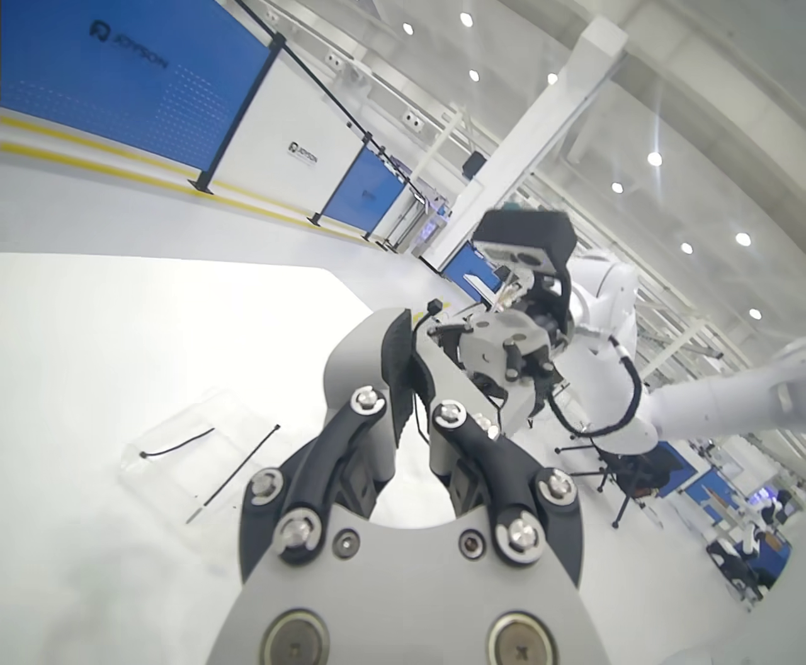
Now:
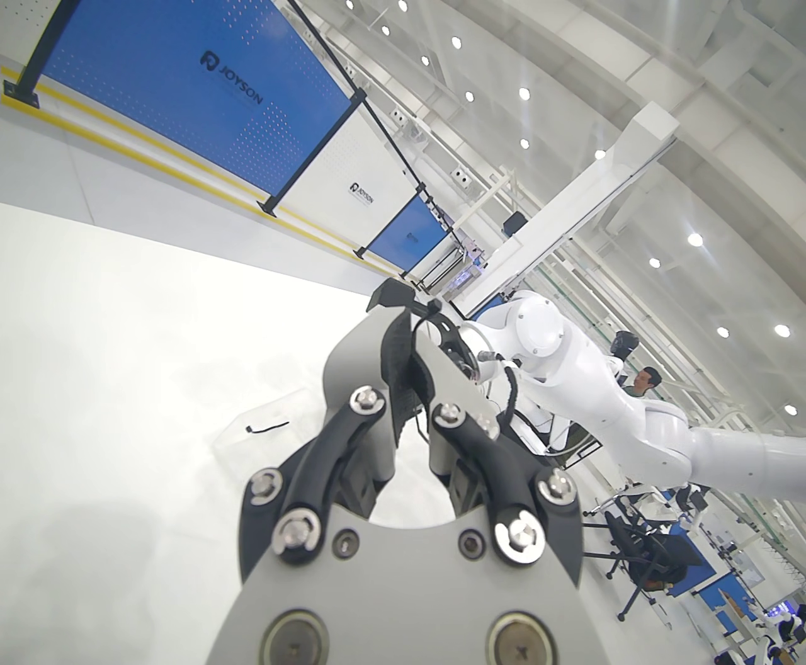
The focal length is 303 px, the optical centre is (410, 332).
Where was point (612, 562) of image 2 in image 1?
[601, 477]
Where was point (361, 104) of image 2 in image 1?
[282, 51]
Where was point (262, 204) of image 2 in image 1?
[194, 182]
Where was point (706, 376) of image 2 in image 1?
[675, 294]
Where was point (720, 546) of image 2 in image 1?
[699, 447]
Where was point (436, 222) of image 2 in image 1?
[391, 174]
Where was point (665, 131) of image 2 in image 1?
[615, 46]
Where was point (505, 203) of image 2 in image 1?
[461, 143]
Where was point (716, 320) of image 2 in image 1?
[680, 237]
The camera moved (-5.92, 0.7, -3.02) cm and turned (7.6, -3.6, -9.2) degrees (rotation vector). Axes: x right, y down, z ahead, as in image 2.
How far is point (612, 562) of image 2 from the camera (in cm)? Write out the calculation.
Match in image 1: (601, 477)
Lens distortion: too large to triangulate
Depth by eye ≈ 273.9 cm
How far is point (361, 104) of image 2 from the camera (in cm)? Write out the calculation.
Match in image 1: (282, 51)
Lens distortion: too large to triangulate
Depth by eye ≈ 211.9 cm
